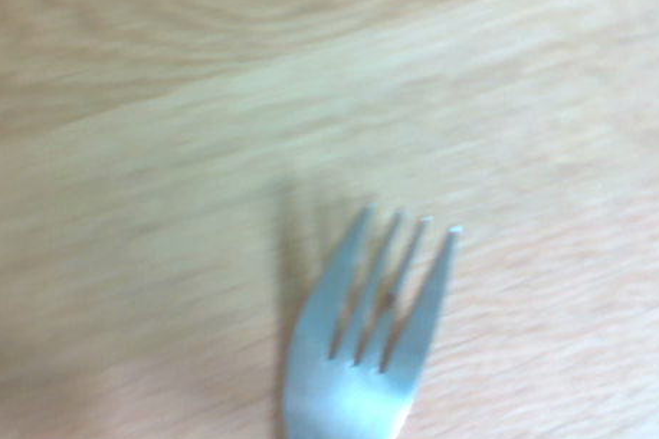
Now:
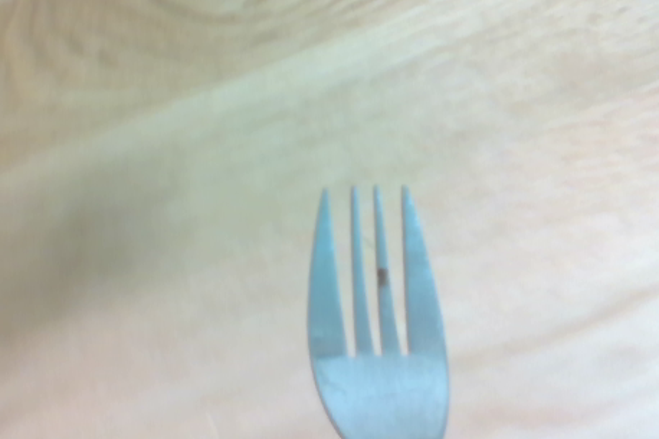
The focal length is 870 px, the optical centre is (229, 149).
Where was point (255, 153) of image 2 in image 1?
[285, 168]
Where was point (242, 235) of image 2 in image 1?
[257, 280]
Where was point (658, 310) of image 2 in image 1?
out of view
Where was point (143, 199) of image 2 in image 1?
[125, 219]
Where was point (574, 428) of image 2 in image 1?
out of view
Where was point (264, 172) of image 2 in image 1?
[295, 195]
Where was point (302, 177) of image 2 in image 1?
[347, 208]
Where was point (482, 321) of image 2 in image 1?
[565, 422]
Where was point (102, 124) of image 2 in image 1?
[76, 108]
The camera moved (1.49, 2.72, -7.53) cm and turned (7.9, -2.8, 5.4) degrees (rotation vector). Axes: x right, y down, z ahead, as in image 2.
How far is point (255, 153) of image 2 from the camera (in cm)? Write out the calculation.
In image 1: (285, 168)
Lens distortion: small
Without the rotation = (285, 168) rotated by (-7.9, 2.8, -5.4) degrees = (336, 282)
Shift in y = 282 - 153 = 129 px
Pixels from centre = 282 - 149 = 133 px
Depth = (focal length * move down - pixels from centre * move ahead) / shift = (870 * 2.72 - 133 * (-7.53)) / 129 = (2366.4 - (-1001.49)) / 129 = 3367.89 / 129 = 26.1 cm
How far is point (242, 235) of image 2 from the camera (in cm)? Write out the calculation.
In image 1: (257, 280)
Lens distortion: small
Without the rotation = (257, 280) rotated by (-7.9, 2.8, -5.4) degrees = (320, 401)
Shift in y = 401 - 235 = 166 px
Pixels from centre = 401 - 149 = 252 px
Depth = (focal length * move down - pixels from centre * move ahead) / shift = (870 * 2.72 - 252 * (-7.53)) / 166 = (2366.4 - (-1897.56)) / 166 = 4263.96 / 166 = 25.7 cm
